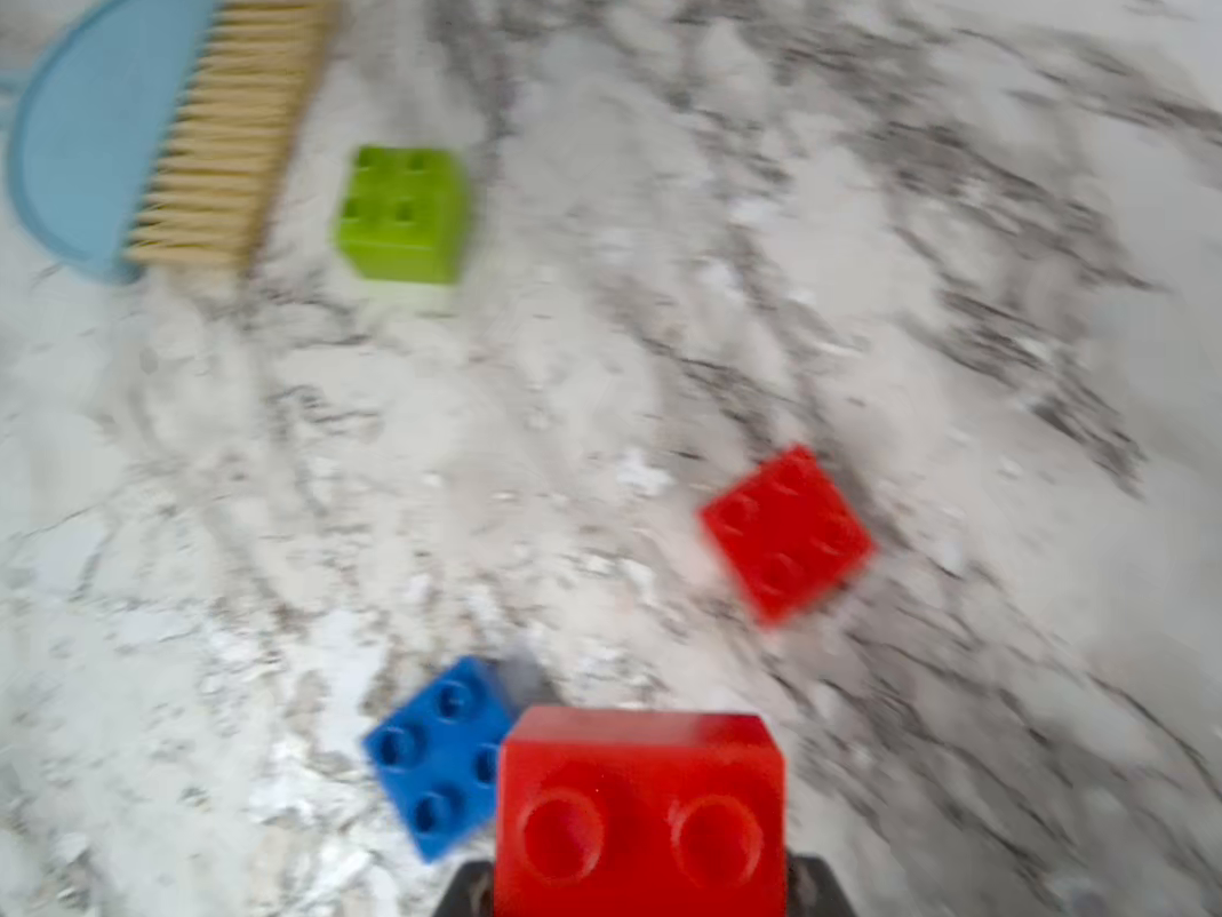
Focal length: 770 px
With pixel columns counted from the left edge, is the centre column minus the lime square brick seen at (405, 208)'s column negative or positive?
positive
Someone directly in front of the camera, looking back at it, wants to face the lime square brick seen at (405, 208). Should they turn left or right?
right
